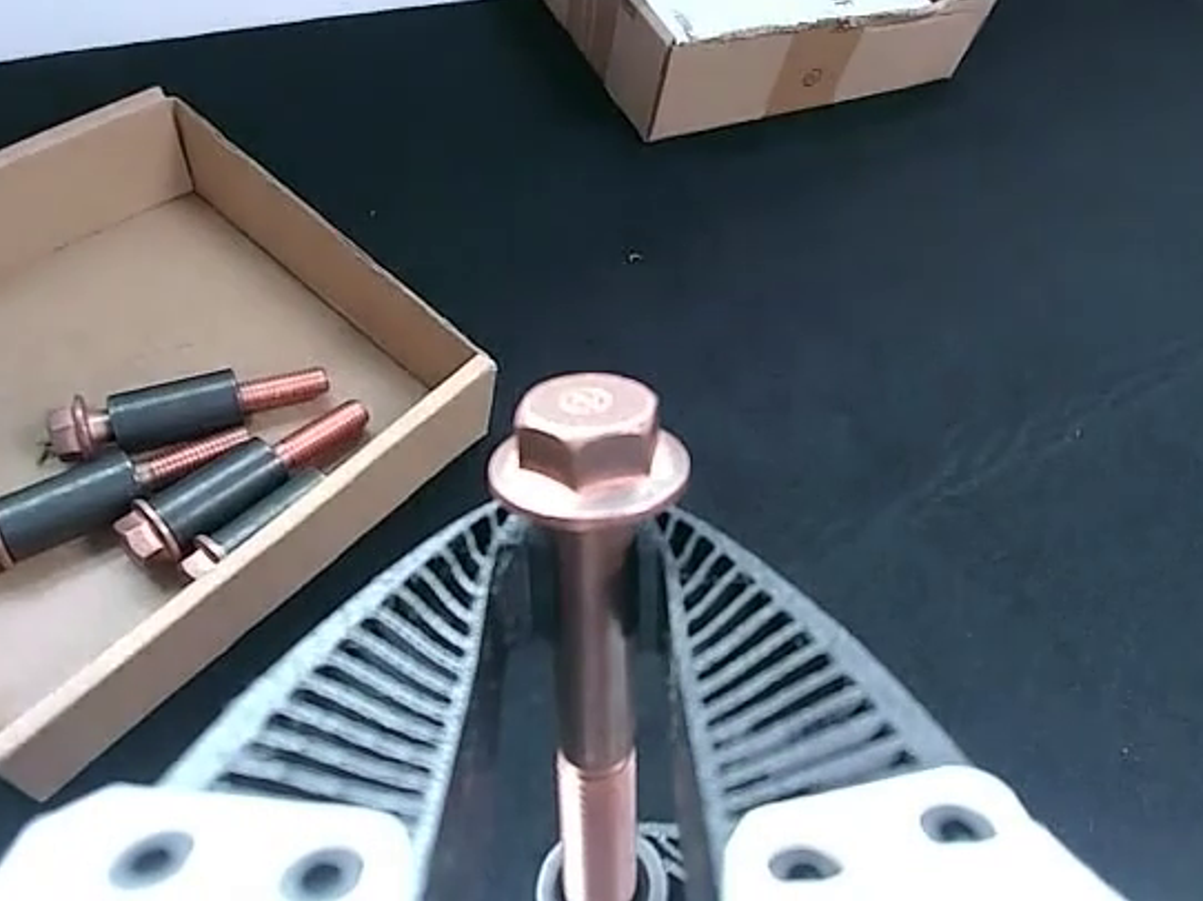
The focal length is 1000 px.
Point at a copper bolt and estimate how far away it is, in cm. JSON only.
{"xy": [587, 469], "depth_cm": 11.8}
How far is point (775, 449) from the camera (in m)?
0.443
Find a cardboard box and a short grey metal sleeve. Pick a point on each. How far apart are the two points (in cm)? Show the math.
Cardboard box: at (675, 87), depth ≈ 53.5 cm
Short grey metal sleeve: at (152, 416), depth ≈ 37.2 cm
Offset in the image plane ≈ 25.4 cm
Depth offset = 53.5 − 37.2 = 16.3 cm
Distance = √(offset in the image plane² + depth offset²) = √(25.4² + 16.3²) = 30.2 cm
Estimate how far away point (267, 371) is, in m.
0.413
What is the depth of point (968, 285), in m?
0.535
